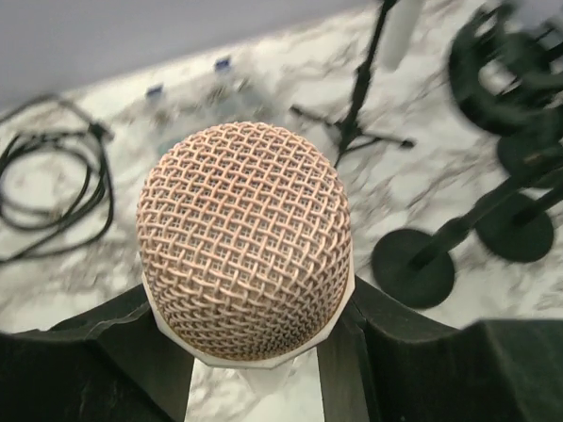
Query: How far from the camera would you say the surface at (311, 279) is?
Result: It's 7.9 cm away.
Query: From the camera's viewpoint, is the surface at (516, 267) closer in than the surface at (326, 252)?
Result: nope
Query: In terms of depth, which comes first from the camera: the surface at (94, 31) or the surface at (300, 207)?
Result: It looks like the surface at (300, 207) is nearer.
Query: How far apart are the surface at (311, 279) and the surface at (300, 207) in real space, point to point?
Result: Straight line: 1.6 cm.
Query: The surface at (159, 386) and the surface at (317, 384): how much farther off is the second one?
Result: Depth difference is 34.5 cm.
